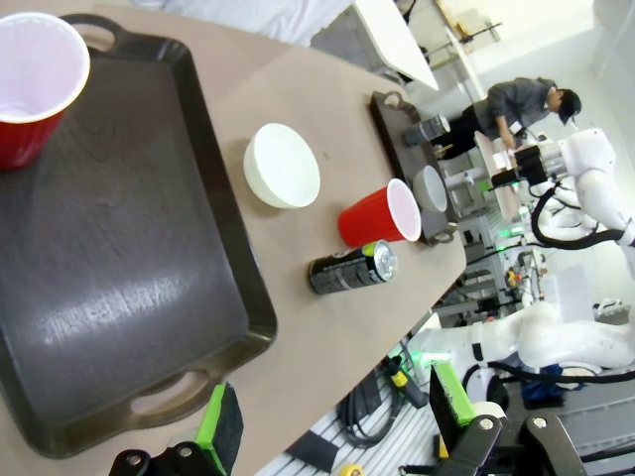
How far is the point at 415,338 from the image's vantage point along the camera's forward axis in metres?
0.965

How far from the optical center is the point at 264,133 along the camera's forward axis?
1.379 feet

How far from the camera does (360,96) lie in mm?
757

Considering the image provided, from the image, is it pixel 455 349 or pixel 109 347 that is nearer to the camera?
pixel 109 347

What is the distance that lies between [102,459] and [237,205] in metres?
0.294

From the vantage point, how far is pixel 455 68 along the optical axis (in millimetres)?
3129

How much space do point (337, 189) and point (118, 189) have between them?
35.8cm

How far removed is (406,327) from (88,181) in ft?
1.871

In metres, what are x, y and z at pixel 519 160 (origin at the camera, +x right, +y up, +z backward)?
(0.466, 0.191, -0.693)

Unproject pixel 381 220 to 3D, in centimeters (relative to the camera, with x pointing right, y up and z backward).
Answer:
(9.6, 3.4, -47.6)

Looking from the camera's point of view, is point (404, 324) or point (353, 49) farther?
point (353, 49)

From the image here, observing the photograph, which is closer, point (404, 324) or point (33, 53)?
point (33, 53)

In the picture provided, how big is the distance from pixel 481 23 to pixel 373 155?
11.677 ft

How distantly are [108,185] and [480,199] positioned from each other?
2.760m

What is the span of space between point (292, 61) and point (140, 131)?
354 mm

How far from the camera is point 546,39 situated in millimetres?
2626

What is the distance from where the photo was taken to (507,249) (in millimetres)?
2355

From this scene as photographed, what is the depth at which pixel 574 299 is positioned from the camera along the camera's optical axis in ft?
7.046

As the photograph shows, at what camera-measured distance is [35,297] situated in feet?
0.762

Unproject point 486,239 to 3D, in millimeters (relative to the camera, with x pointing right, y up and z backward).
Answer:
(1292, 46, -2416)

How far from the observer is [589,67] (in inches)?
112.17

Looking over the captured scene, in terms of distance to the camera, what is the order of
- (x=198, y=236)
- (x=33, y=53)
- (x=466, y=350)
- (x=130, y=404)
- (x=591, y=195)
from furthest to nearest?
(x=466, y=350), (x=591, y=195), (x=198, y=236), (x=130, y=404), (x=33, y=53)

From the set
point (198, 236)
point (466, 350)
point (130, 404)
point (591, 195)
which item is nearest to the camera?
point (130, 404)
